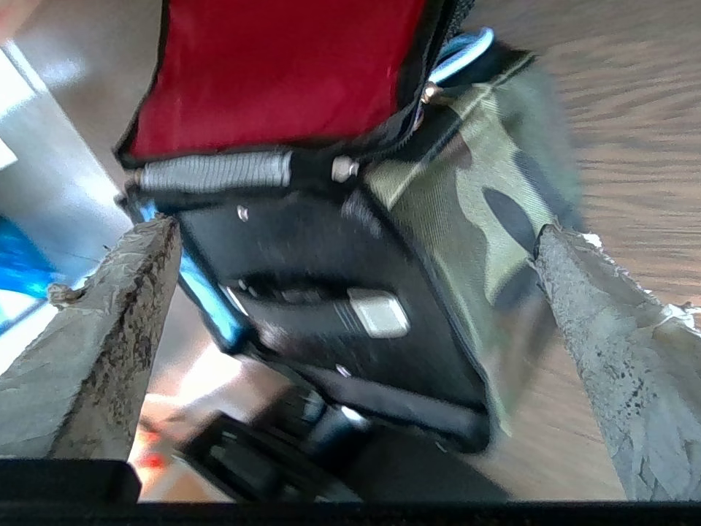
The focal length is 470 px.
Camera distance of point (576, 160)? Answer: 31.7 cm
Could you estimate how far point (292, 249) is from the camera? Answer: 30.7 cm
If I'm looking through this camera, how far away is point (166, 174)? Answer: 33.7 cm
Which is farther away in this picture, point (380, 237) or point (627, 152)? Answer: point (627, 152)
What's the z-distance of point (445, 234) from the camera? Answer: 22.4 cm
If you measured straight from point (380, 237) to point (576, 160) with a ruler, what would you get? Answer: 16.3 cm
